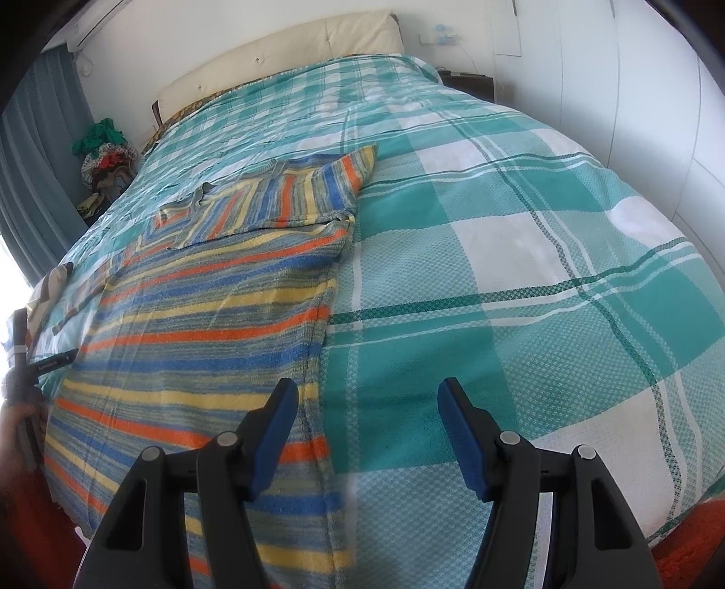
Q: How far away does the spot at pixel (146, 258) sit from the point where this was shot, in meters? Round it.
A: 0.29 meters.
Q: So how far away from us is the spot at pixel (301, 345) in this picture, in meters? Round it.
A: That's 0.15 meters.
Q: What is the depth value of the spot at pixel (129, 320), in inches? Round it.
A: Its depth is about 8 inches.
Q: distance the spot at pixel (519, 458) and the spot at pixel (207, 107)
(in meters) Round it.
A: About 1.87 meters, straight-line.
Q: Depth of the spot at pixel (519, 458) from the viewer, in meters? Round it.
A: About 0.06 meters from the camera.
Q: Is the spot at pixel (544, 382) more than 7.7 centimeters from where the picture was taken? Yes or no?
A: yes
